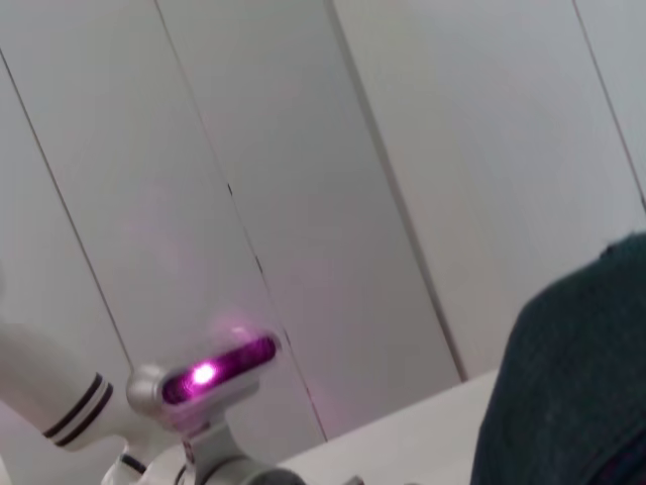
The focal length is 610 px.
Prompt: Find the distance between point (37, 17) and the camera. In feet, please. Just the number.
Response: 4.6

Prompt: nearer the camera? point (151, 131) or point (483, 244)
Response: point (483, 244)

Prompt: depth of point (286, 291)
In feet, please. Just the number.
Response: 4.9

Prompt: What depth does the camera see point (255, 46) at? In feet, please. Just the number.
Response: 4.8

